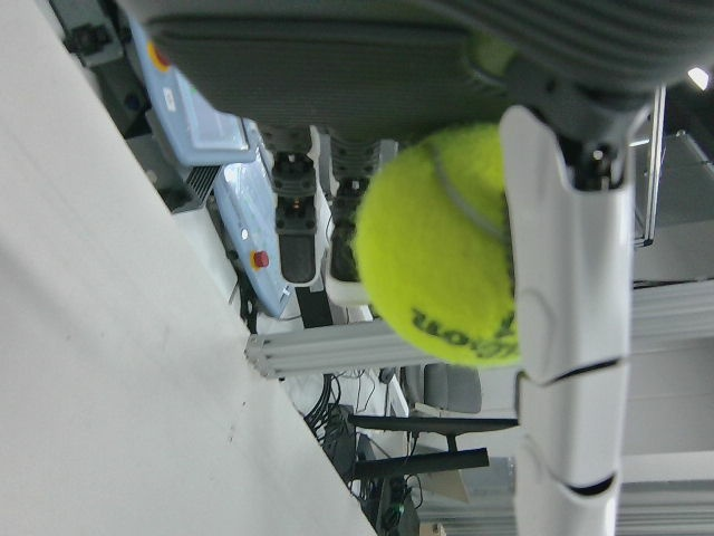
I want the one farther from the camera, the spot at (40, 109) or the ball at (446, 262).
The spot at (40, 109)

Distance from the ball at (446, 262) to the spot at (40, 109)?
402 mm

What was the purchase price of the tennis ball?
The purchase price of the tennis ball cannot be determined from the photograph.

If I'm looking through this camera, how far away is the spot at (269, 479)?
649 mm

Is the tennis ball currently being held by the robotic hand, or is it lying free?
The tennis ball is being held by the fingers of the robotic hand.

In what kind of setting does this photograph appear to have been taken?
It appears to have been taken indoors in a laboratory or workshop containing robotic equipment, cables and a plain white surface.

